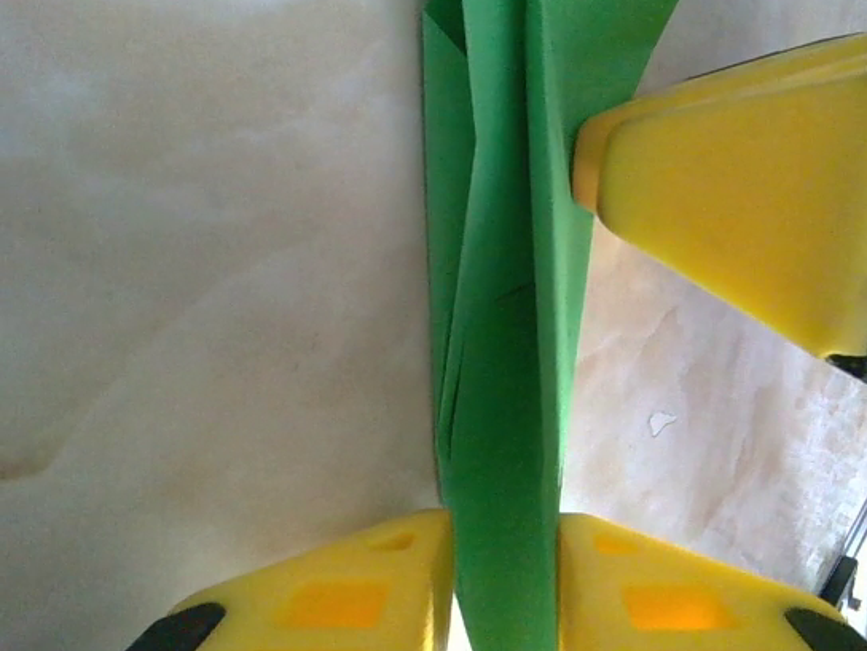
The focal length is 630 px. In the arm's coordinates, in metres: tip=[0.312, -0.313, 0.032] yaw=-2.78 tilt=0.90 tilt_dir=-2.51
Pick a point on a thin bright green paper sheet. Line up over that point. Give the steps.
Thin bright green paper sheet: pixel (544, 24)
Where the gripper would land: (448, 514)
Error right in the picture ≈ 0.013 m
Error up in the picture ≈ 0.073 m
Picture right, in the arm's axes = (cos(yaw), sin(yaw)) = (cos(-2.78), sin(-2.78)) = (-0.935, -0.354)
Picture up, in the arm's axes = (-sin(yaw), cos(yaw)) = (0.354, -0.935)
Move = error right × picture right + error up × picture up = 0.013 × (-0.935, -0.354) + 0.073 × (0.354, -0.935) = (0.014, -0.073) m
New position = tip + move = (0.312, -0.313) + (0.014, -0.073) = (0.326, -0.386) m
Length of the move = √(0.014² + (-0.073)²) = 0.074 m
Lined up already (within 0.02 m)? 0.074 ≥ 0.02, so no
